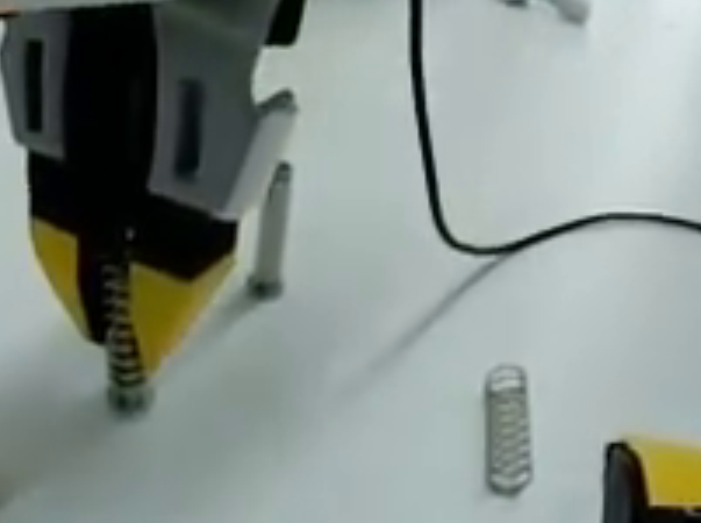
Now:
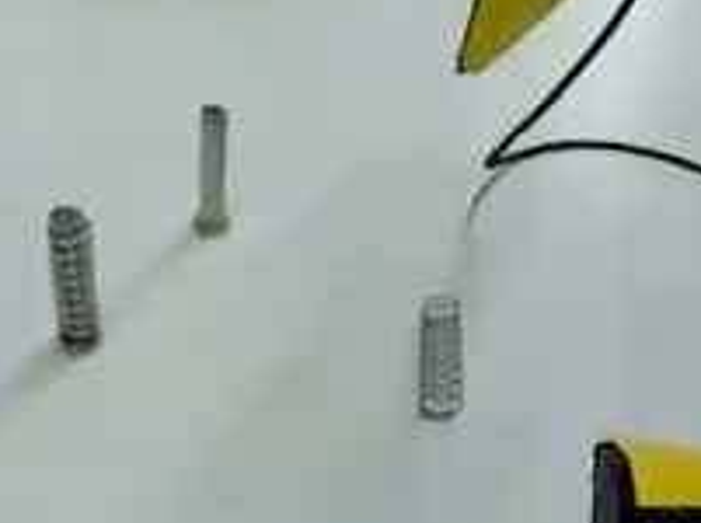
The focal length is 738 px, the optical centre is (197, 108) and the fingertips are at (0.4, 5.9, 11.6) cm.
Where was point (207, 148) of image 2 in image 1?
[271, 206]
